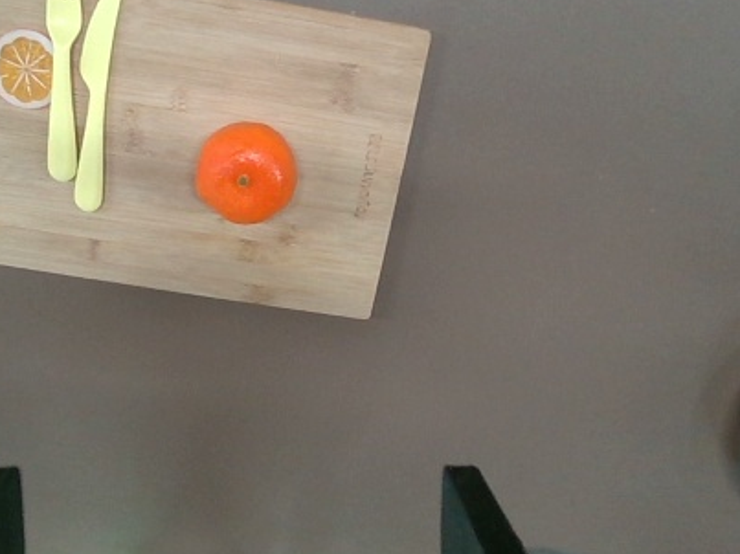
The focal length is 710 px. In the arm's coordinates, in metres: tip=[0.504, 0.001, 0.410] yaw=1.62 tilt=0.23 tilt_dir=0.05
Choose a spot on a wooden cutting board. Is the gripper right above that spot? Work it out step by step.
Wooden cutting board: pixel (206, 59)
Spot straight below the gripper: (263, 145)
Gap right in the image ≈ -0.041 m
Gap up in the image ≈ 0.055 m
Image right, in the arm's axes = (cos(yaw), sin(yaw)) = (cos(1.62), sin(1.62)) = (-0.049, 0.999)
Image up, in the arm's axes = (-sin(yaw), cos(yaw)) = (-0.999, -0.049)
Move = gap right × image right + gap up × image up = -0.041 × (-0.049, 0.999) + 0.055 × (-0.999, -0.049) = (-0.053, -0.044) m
Goal = tip + move = (0.504, 0.001) + (-0.053, -0.044) = (0.451, -0.043) m
Length of the move = √((-0.053)² + (-0.044)²) = 0.069 m
Lined up (within 0.02 m)? 0.069 ≥ 0.02, so no
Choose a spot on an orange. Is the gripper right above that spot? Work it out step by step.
Orange: pixel (246, 169)
Spot straight below the gripper: (263, 145)
Gap right in the image ≈ -0.012 m
Gap up in the image ≈ -0.014 m
Image right, in the arm's axes = (cos(yaw), sin(yaw)) = (cos(1.62), sin(1.62)) = (-0.049, 0.999)
Image up, in the arm's axes = (-sin(yaw), cos(yaw)) = (-0.999, -0.049)
Move = gap right × image right + gap up × image up = -0.012 × (-0.049, 0.999) + (-0.014) × (-0.999, -0.049) = (0.015, -0.011) m
Goal = tip + move = (0.504, 0.001) + (0.015, -0.011) = (0.519, -0.010) m
Length of the move = √(0.015² + (-0.011)²) = 0.019 m
Lined up (within 0.02 m)? 0.019 < 0.02, so yes
